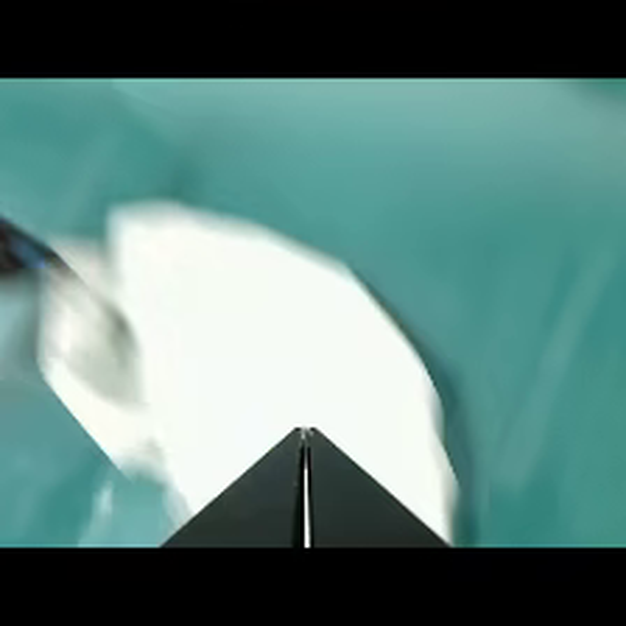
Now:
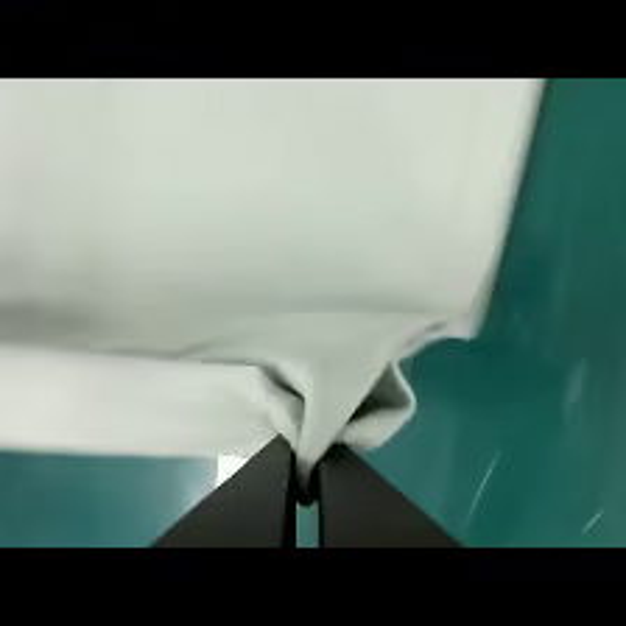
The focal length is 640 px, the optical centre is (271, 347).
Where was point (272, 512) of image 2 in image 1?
on the gripper
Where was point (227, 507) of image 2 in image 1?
on the gripper
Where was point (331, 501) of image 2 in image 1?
on the gripper
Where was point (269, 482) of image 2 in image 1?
on the gripper
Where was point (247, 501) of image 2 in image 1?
on the gripper
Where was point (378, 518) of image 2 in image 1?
on the gripper
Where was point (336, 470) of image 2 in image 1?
on the gripper
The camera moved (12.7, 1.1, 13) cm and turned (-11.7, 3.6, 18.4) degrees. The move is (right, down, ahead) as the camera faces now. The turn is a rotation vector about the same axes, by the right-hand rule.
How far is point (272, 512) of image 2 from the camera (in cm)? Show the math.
Match in image 1: it moves with the camera, so can't triangulate
Estimated depth: about 11.7 cm
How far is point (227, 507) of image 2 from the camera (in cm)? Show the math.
Match in image 1: it moves with the camera, so can't triangulate
Estimated depth: about 11.8 cm
